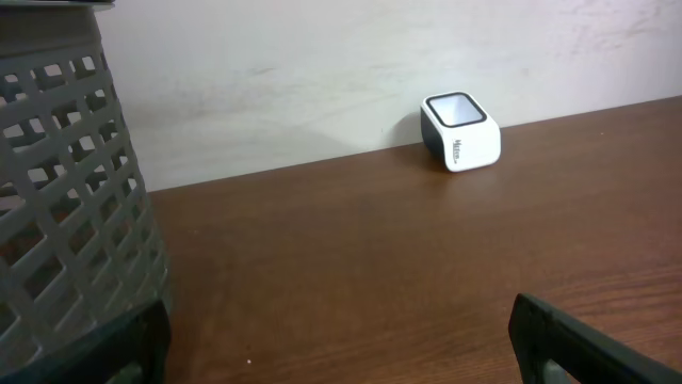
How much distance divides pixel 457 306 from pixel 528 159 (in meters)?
0.325

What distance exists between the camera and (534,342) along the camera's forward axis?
84 millimetres

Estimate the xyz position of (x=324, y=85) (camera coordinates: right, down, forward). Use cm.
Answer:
(-3.0, -18.0, 58.1)

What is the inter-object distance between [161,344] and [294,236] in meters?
0.348

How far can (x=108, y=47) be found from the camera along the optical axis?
0.518m

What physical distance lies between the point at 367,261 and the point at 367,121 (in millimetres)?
314

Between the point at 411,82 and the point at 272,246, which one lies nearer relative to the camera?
the point at 272,246

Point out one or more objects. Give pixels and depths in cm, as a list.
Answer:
- white box (460, 131): 49.8 cm

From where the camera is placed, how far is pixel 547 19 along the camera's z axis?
575 mm

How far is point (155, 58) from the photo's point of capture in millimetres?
532

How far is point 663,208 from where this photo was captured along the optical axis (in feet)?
1.255

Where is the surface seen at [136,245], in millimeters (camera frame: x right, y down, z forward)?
(-176, 45, 294)

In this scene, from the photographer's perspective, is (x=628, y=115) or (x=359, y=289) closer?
(x=359, y=289)

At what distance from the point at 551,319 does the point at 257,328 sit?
28.8cm

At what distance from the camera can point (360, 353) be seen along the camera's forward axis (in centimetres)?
28.0

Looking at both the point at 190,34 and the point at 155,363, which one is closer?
the point at 155,363

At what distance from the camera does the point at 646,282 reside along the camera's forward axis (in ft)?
0.986

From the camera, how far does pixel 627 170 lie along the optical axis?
46.0cm
